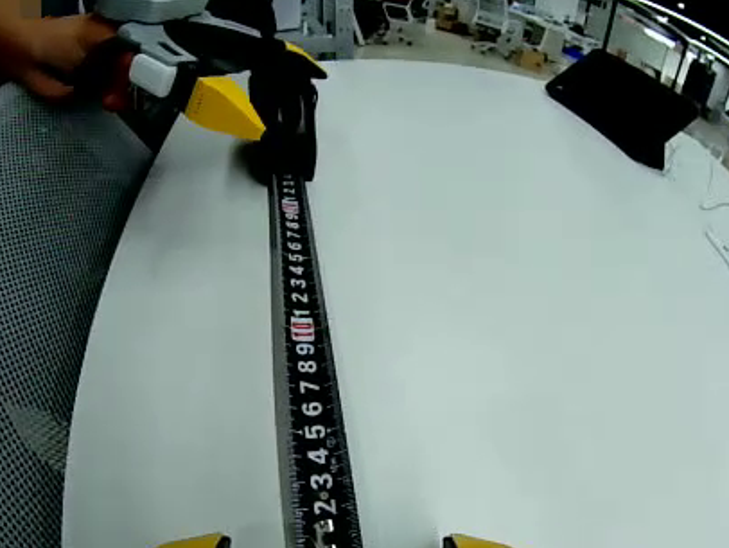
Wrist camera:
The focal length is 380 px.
1. Would you say pixel <451, 478> or pixel <516, 349> is farther from the camera?
pixel <516, 349>
2. What's the distance from my viewpoint to the blade located at <306, 381>, in centimeters? Leave out the unit.
15.0
3. What's the distance from my viewpoint to pixel <543, 202>, in centimeters? Leave out the unit.
27.1
